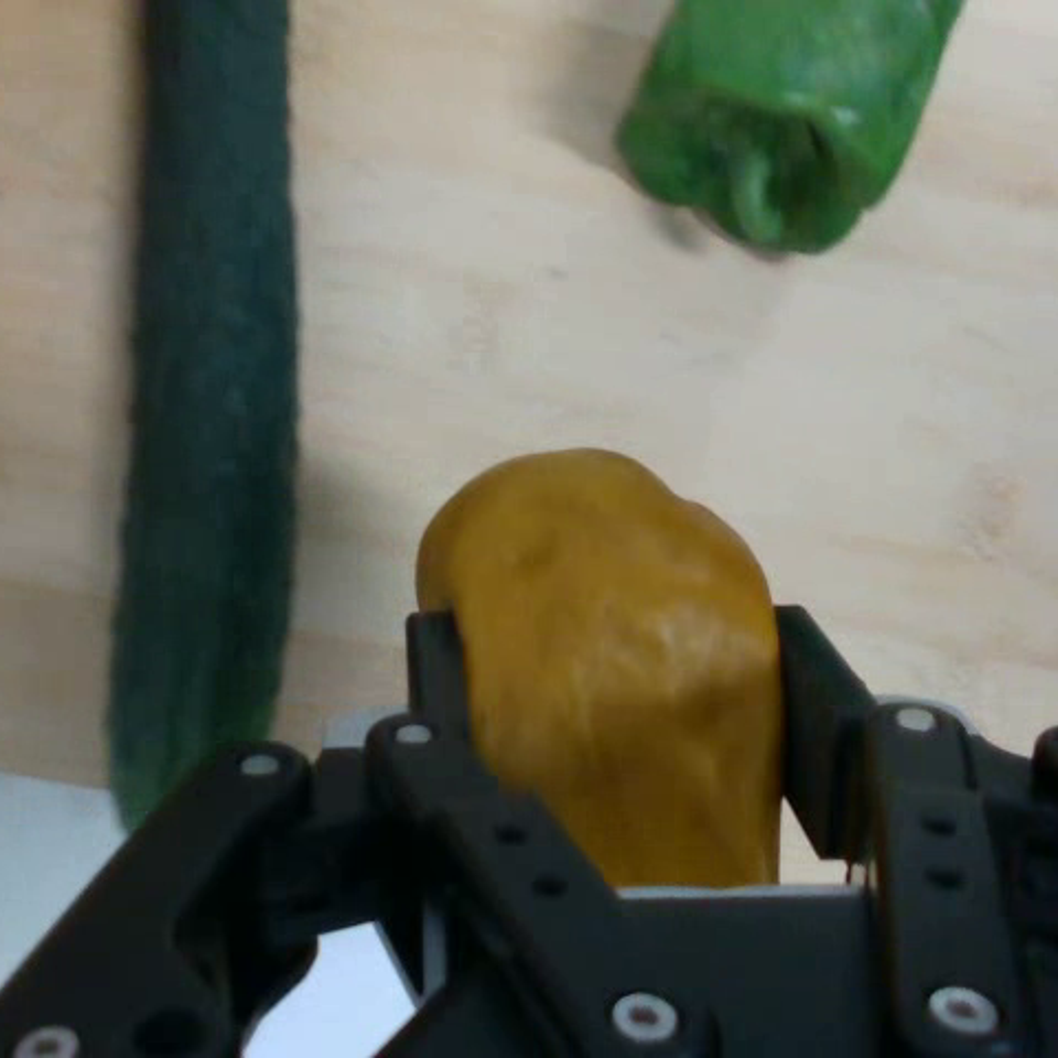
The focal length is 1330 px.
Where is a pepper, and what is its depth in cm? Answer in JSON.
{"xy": [783, 100], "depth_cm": 28.1}
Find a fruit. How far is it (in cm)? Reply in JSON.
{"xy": [624, 664], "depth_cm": 16.7}
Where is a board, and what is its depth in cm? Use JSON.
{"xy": [569, 333], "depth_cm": 33.7}
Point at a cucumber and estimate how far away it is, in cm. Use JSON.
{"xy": [210, 422], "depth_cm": 29.3}
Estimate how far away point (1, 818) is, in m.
0.353
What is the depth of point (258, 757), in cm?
14.4
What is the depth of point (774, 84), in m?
0.282
